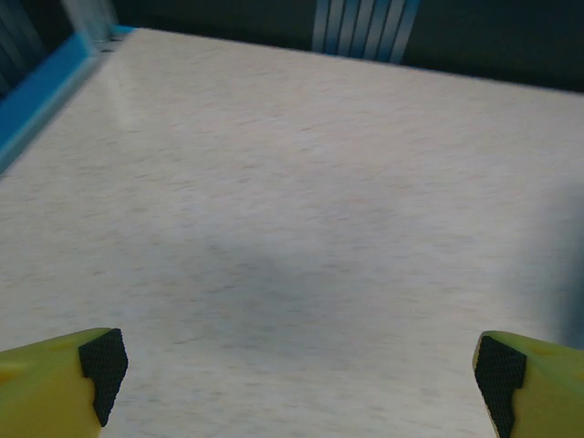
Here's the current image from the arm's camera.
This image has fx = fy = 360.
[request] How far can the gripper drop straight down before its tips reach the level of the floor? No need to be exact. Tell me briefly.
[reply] The tips are 6 inches up.
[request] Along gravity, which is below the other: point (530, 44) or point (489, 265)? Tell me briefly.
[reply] Point (489, 265) is lower.
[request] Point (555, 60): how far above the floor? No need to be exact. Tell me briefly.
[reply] It's 1 inch up.
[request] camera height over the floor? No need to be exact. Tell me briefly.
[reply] The camera is at 10 inches.
